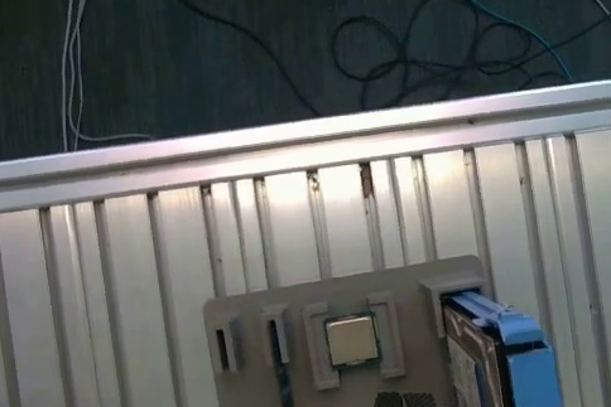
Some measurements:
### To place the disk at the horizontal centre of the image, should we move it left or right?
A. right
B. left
B

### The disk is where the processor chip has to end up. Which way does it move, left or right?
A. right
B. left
A

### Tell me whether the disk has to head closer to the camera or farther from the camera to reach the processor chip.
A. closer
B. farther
B

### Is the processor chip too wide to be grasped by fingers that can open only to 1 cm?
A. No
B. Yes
B

